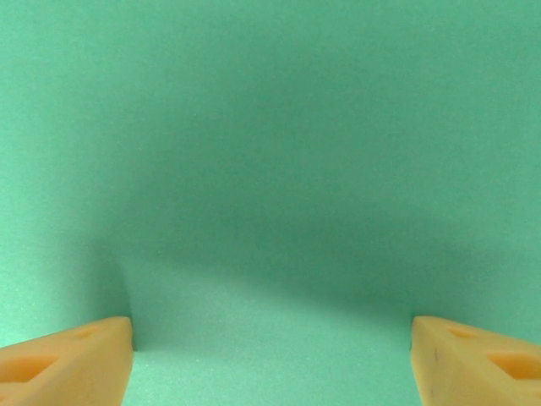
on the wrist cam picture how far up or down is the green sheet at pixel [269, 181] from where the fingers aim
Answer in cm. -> 4.4cm up
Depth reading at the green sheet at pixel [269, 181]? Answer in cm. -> ~7.8cm
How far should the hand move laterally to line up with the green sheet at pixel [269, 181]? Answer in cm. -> 0.1cm to the left
